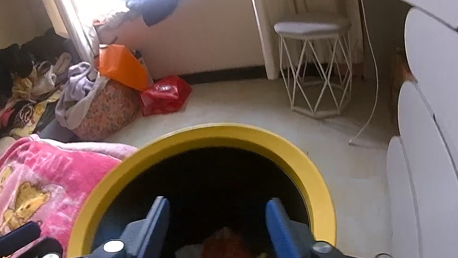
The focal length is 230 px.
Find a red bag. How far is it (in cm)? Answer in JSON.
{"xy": [169, 93], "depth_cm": 146.2}
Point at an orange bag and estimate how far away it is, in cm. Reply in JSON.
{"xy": [118, 63], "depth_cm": 136.5}
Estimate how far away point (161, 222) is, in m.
0.101
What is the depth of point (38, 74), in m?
1.303
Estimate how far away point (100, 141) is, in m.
1.490
